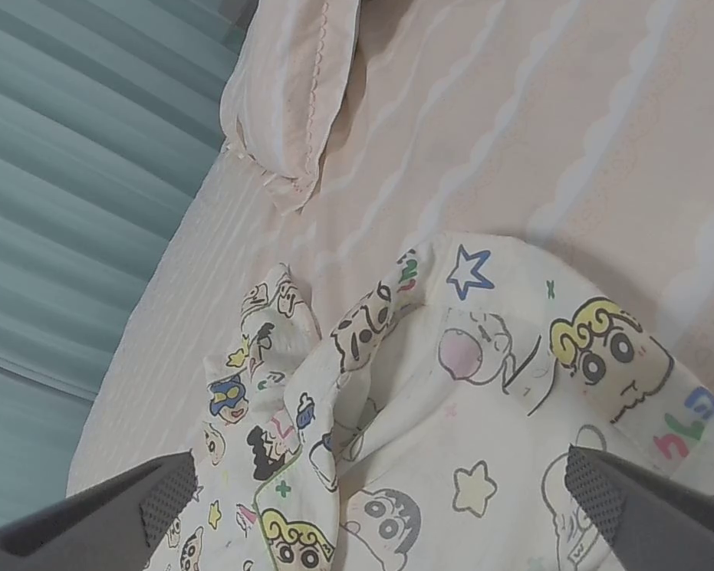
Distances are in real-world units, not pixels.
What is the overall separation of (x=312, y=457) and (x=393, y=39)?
0.443 m

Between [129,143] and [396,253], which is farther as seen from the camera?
[129,143]

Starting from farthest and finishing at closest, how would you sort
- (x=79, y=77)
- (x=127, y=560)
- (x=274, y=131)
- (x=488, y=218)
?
(x=79, y=77) > (x=274, y=131) > (x=488, y=218) > (x=127, y=560)

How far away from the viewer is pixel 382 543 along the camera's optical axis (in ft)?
0.561

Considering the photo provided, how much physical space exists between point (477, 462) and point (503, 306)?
6.9cm

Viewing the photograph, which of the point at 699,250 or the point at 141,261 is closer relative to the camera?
the point at 699,250

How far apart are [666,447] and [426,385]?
11.2 cm

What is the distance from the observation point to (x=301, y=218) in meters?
0.408

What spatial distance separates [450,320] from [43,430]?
7.026 feet

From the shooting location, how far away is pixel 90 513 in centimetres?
5.6

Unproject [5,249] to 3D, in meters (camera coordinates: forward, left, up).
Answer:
(1.242, 1.373, 0.122)

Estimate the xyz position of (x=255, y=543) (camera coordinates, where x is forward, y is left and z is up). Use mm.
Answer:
(218, 63, -159)

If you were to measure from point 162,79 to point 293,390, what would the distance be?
152.3 cm

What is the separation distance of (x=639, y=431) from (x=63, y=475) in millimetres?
2367

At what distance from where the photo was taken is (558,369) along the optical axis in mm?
139

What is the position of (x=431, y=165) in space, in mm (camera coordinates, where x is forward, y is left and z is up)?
(273, -53, 86)

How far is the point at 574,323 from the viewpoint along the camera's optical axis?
130 millimetres

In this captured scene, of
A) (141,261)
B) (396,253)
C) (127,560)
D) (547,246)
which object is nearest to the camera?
(127,560)

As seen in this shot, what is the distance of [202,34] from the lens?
4.267 ft

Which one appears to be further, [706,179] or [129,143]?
[129,143]

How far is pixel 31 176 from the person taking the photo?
3.919 ft

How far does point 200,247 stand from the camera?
2.480 feet

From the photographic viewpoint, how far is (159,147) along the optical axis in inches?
54.03
